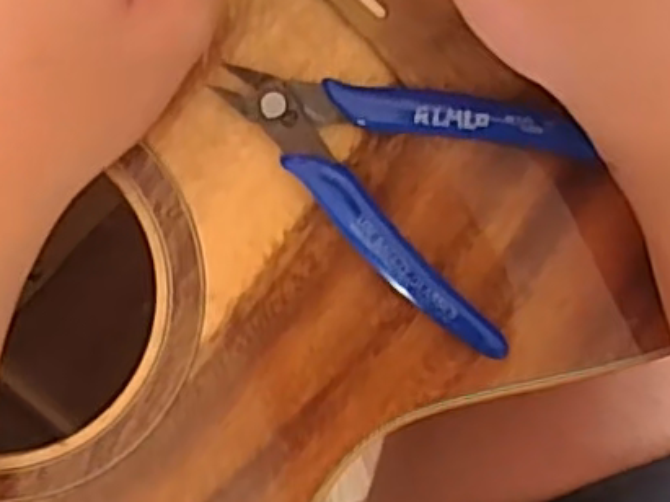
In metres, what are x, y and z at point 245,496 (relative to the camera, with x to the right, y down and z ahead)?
(-0.029, 0.080, 0.310)

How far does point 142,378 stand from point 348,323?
0.068 meters

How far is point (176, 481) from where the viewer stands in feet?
1.009

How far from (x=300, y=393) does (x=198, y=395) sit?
0.033 meters

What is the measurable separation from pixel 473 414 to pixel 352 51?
22.2cm

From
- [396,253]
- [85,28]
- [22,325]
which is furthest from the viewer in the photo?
[22,325]

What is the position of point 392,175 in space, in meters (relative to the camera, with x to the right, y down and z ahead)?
(0.018, -0.024, 0.300)

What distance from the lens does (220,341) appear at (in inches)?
11.92

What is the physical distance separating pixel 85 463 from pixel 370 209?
0.400ft

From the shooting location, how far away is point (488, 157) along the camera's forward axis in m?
0.297

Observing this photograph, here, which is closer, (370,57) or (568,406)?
(370,57)

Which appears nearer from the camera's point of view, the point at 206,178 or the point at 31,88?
the point at 31,88

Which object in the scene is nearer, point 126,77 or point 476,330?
point 126,77

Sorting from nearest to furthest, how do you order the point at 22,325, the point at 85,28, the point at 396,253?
the point at 85,28
the point at 396,253
the point at 22,325

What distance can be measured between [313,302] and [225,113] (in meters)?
0.065

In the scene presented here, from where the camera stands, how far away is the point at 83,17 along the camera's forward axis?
0.757ft

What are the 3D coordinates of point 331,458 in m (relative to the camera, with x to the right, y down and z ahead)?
(-0.001, 0.068, 0.310)

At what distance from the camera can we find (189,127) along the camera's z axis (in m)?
0.293

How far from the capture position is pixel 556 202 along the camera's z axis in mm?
297

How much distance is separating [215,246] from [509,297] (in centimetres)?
9.6

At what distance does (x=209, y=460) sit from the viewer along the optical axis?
308mm

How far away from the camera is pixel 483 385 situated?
310 mm

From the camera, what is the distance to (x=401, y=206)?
30.2 cm
